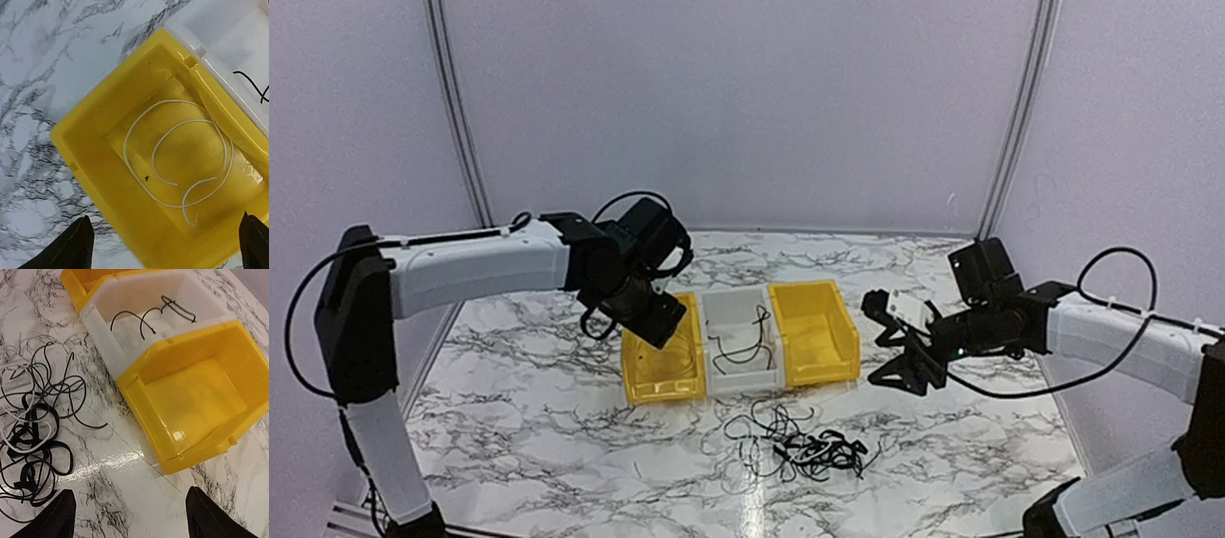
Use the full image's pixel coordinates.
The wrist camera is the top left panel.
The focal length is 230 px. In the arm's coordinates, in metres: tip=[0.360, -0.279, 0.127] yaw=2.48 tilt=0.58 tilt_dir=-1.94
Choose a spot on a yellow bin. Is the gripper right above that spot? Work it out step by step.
Yellow bin: pixel (96, 168)
Going straight down, the gripper lands at: (189, 182)
Error right in the image ≈ -0.068 m
Error up in the image ≈ 0.018 m
Image right, in the arm's axes = (cos(yaw), sin(yaw)) = (cos(2.48), sin(2.48)) = (-0.789, 0.614)
Image up, in the arm's axes = (-sin(yaw), cos(yaw)) = (-0.614, -0.789)
Move = error right * image right + error up * image up = -0.068 * (-0.789, 0.614) + 0.018 * (-0.614, -0.789) = (0.043, -0.056) m
New position = tip + move = (0.360, -0.279) + (0.043, -0.056) = (0.403, -0.335) m
Length of the move = sqrt(0.043^2 + (-0.056)^2) = 0.071 m
Lined up (within 0.02 m)? 0.071 >= 0.02, so no
